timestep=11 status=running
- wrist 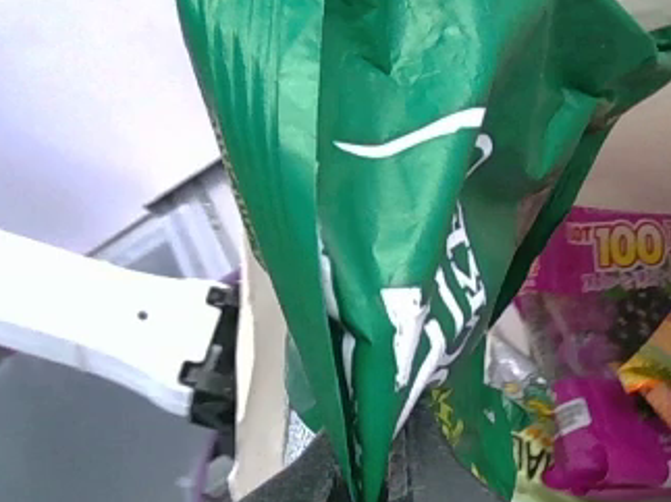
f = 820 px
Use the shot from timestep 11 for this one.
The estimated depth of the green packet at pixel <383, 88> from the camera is 10.6 cm.
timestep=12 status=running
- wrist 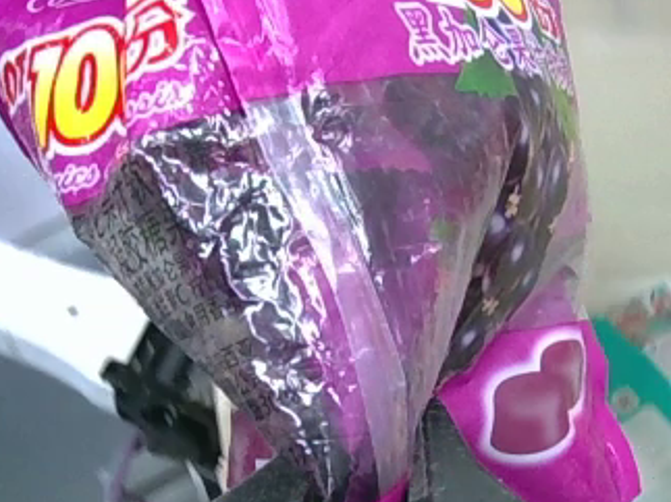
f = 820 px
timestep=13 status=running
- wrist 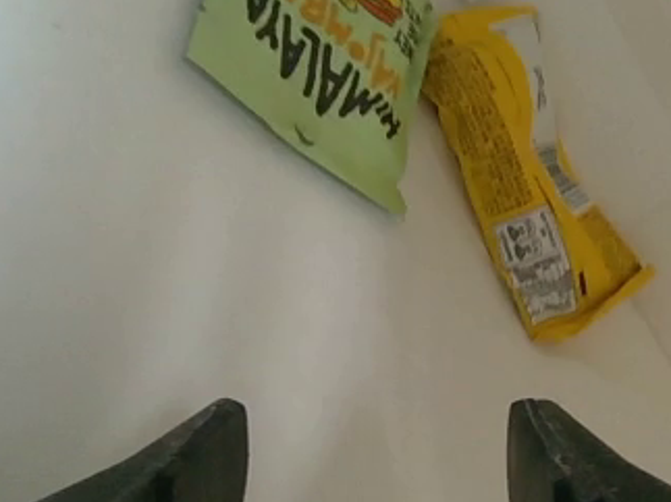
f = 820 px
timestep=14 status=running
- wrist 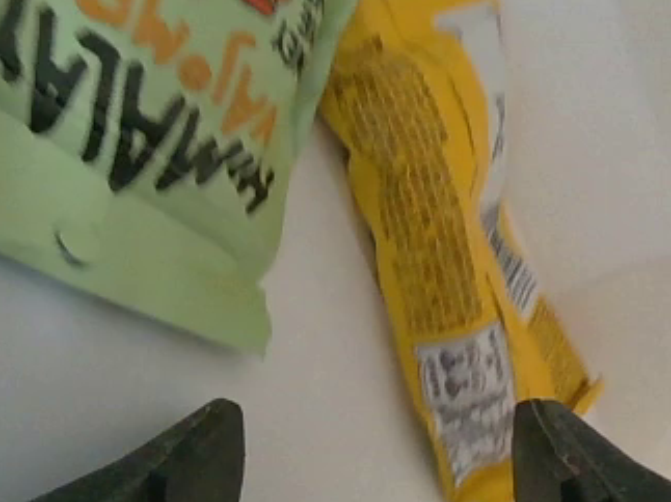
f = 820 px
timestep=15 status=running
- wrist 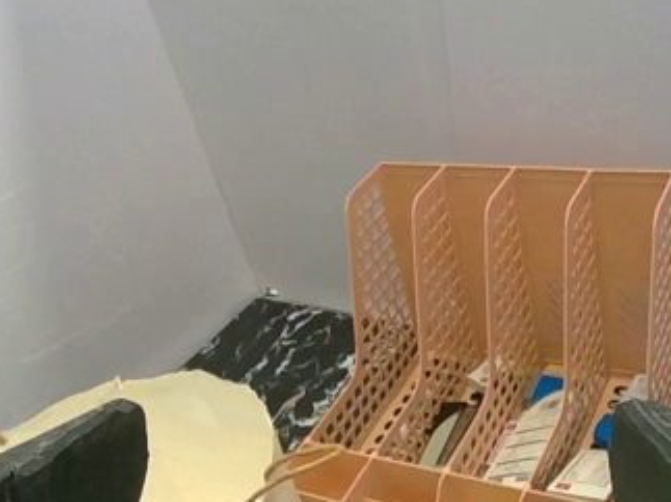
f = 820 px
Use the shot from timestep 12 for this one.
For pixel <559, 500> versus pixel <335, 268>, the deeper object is pixel <559, 500>.
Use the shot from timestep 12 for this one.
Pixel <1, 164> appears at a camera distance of 70.4 cm.
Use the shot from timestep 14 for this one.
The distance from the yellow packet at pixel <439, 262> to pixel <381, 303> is 2.3 cm.
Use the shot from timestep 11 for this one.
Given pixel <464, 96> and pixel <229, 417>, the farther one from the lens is pixel <229, 417>.
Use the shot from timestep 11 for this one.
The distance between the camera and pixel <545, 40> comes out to 12.8 cm.
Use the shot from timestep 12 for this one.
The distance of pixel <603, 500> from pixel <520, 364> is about 3.6 cm.
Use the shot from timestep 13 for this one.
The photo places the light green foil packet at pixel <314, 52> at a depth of 25.3 cm.
